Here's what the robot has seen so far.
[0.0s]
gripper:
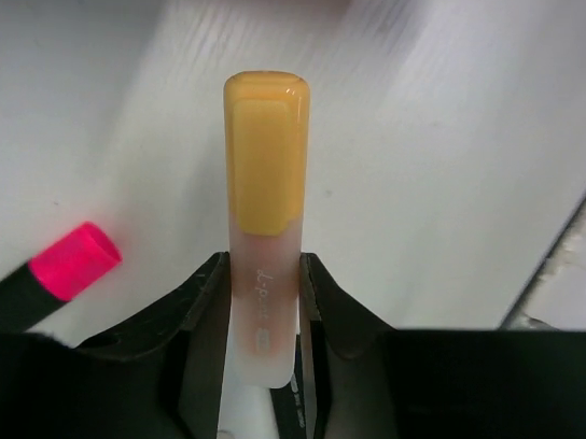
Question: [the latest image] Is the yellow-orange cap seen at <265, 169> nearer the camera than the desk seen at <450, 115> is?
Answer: Yes

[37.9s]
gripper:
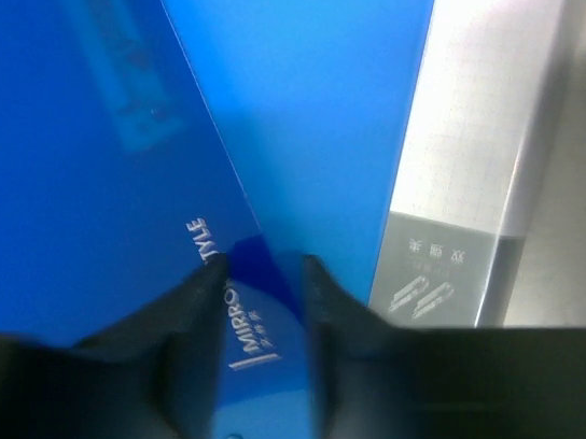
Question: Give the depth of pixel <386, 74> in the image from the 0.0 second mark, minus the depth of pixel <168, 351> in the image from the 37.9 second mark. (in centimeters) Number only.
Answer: 14.2

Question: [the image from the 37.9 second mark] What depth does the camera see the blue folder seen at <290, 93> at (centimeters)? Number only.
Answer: 13.8

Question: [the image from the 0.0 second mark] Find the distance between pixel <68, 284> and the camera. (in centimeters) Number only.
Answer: 19.0

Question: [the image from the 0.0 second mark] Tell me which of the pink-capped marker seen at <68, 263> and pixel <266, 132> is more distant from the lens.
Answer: pink-capped marker seen at <68, 263>

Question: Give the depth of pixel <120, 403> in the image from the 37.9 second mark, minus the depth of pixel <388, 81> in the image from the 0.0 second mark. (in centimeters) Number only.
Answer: -15.8

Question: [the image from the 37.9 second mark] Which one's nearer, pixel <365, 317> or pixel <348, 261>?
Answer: pixel <365, 317>

